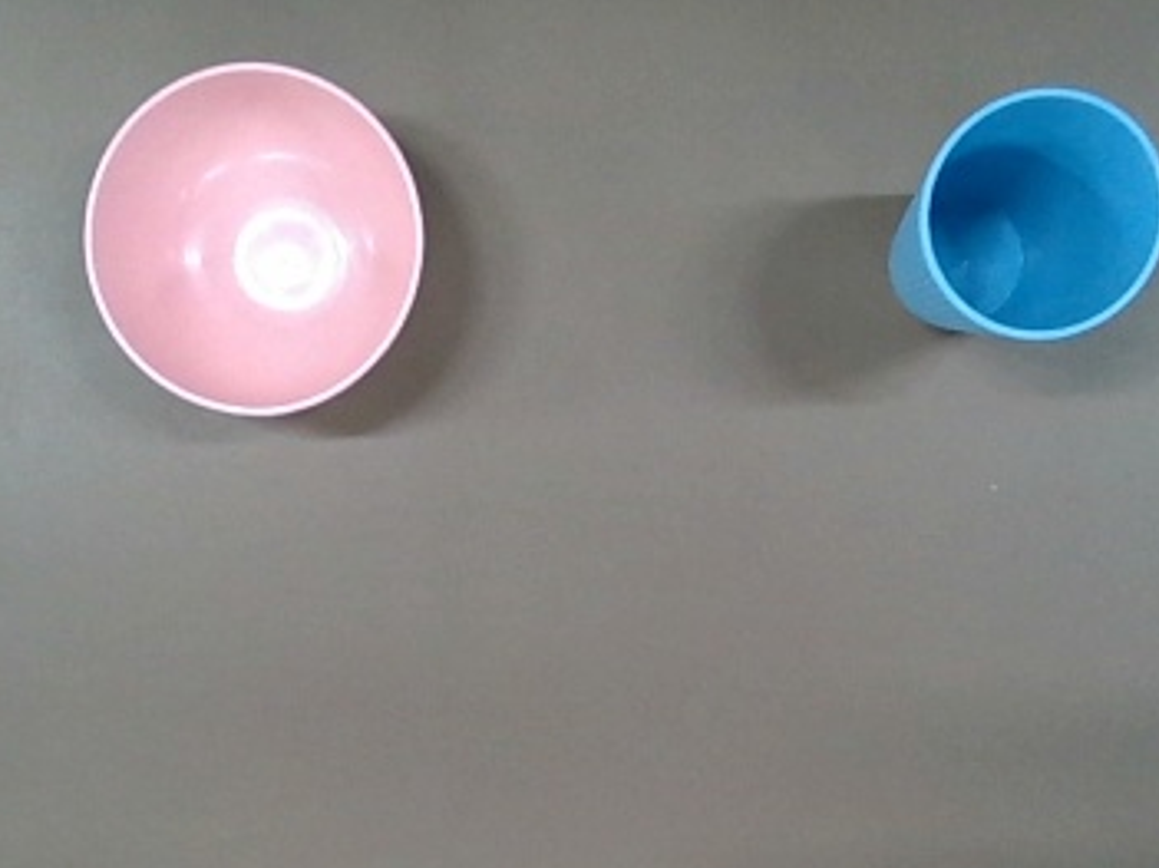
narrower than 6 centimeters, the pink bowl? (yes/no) No.
